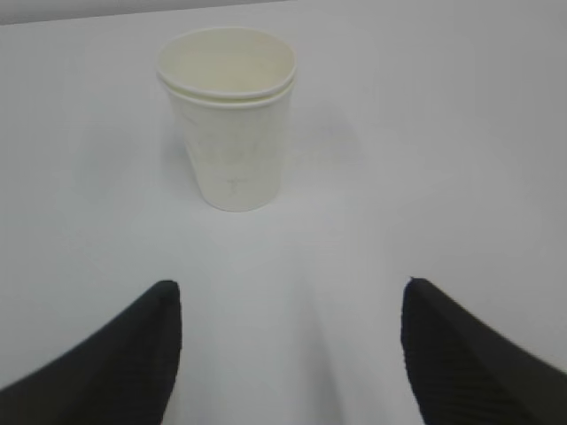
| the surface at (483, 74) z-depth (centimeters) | 38.1 |
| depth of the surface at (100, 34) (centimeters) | 43.8 |
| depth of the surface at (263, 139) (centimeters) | 22.7 |
